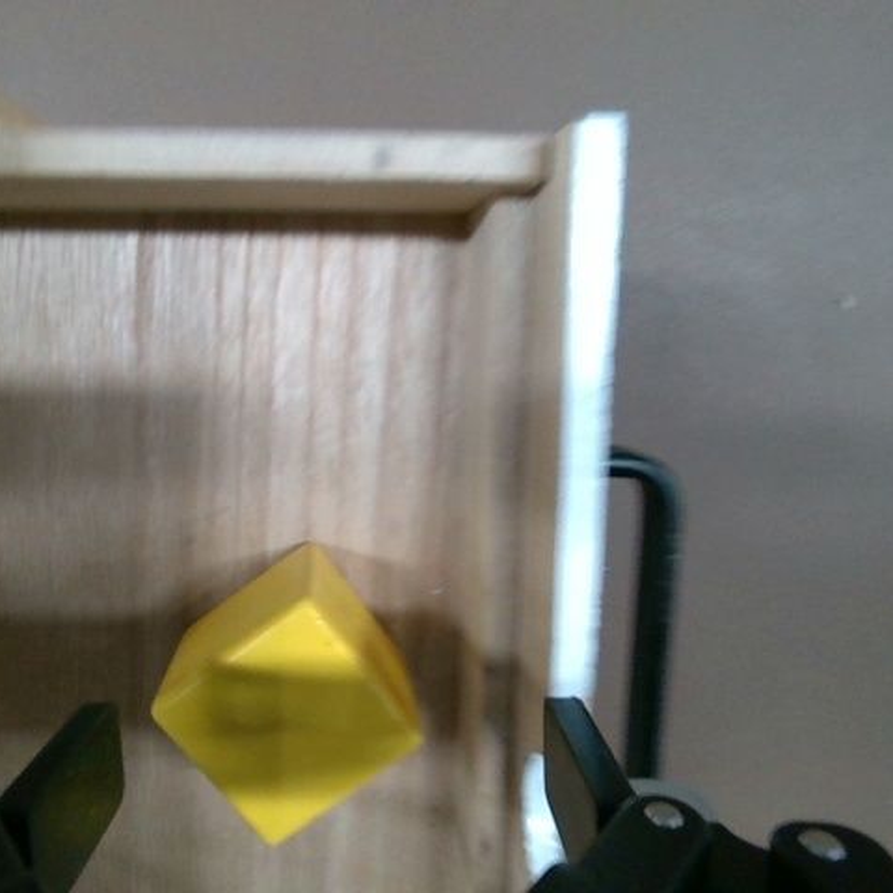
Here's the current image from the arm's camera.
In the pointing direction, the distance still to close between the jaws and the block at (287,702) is 1.0 centimetres.
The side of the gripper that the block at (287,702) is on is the left.
